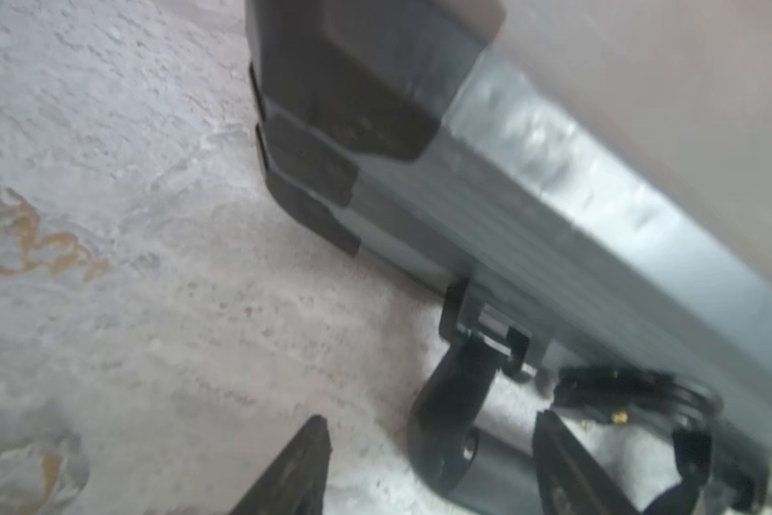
What about the handle seen at (449, 398), within 3 centimetres of the jaw tips?
1: Yes
2: No
1
